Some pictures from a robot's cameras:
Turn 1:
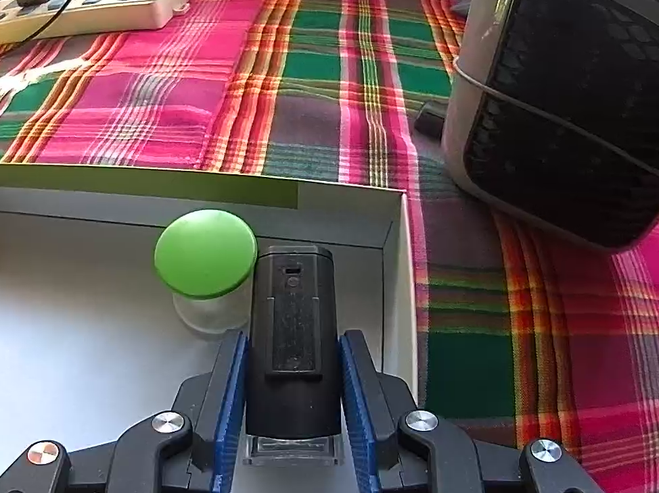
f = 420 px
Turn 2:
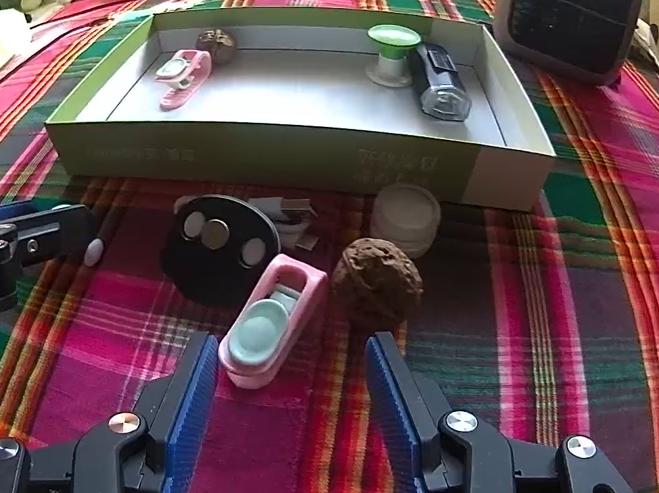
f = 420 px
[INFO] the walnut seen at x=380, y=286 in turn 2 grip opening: 3.1 centimeters.
